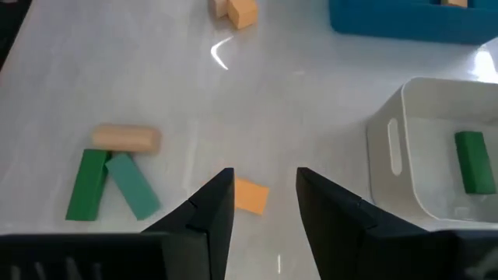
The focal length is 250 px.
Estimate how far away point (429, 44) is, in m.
0.356
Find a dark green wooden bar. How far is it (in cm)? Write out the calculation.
Location: (471, 160)
Edges: (468, 131), (481, 194)
Apparent size = √((481 − 468)² + (194 − 131)²) = 64 px
Actual size ≈ 7.4 cm
Depth = focal length × actual size ÷ apparent size = 250 × 7.4 ÷ 64 = 28.9 cm
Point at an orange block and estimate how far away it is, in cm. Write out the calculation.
Location: (250, 195)
Edges: (245, 210), (253, 182)
Apparent size = √((253 − 245)² + (210 − 182)²) = 29 px
Actual size ≈ 3.1 cm
Depth = focal length × actual size ÷ apparent size = 250 × 3.1 ÷ 29 = 26.7 cm
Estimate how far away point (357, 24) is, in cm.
33.4
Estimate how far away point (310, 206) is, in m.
0.091
